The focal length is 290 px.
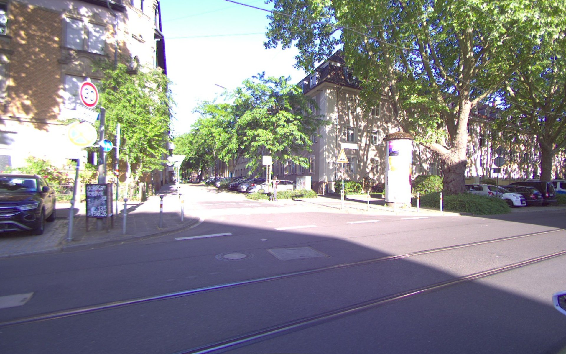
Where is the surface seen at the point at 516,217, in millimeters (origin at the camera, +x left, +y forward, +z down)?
(-9850, 12348, 1577)

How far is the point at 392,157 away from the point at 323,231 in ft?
32.7

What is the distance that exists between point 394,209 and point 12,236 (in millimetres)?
13778

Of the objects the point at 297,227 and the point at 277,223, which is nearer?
the point at 297,227

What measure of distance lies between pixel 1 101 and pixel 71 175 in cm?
502

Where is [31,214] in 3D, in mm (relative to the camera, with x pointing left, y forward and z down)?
(6236, 7143, 822)

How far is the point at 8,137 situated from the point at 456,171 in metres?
26.4

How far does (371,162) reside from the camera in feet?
100

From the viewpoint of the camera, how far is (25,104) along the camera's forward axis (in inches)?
652

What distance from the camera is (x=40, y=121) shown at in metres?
16.9

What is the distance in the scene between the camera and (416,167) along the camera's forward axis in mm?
34439

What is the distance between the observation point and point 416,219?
11.1 meters

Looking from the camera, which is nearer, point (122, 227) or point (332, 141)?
point (122, 227)

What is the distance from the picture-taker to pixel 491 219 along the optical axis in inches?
457

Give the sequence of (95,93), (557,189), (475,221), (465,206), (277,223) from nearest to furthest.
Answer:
(95,93)
(277,223)
(475,221)
(465,206)
(557,189)

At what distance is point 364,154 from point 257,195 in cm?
1396

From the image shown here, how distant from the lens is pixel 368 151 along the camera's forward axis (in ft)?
99.6

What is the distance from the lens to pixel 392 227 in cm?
929

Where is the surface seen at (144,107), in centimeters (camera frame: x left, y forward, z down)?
(817, 1692, -399)

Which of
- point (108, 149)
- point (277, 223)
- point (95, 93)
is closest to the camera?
point (95, 93)

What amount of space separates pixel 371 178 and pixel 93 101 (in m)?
27.2

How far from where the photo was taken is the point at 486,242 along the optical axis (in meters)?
7.41

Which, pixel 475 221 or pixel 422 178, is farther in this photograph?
pixel 422 178
